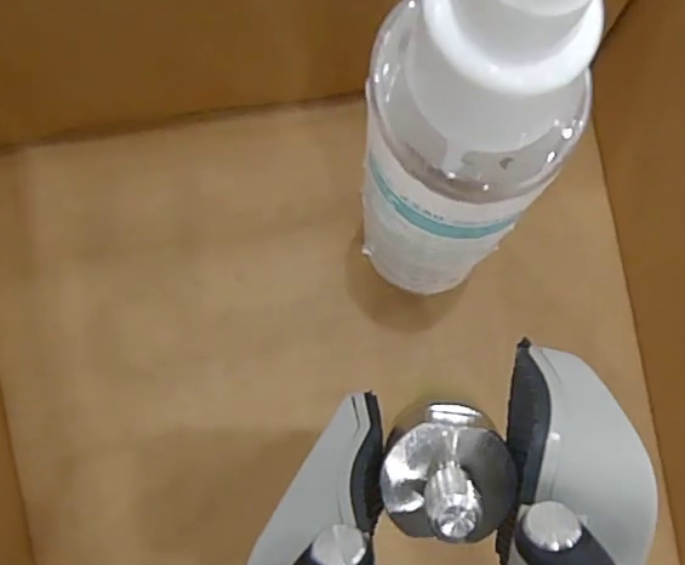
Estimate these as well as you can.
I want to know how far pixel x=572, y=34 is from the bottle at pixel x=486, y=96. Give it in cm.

The actual distance between pixel x=572, y=34 and the bottle at pixel x=486, y=96 is close to 1.4 cm.

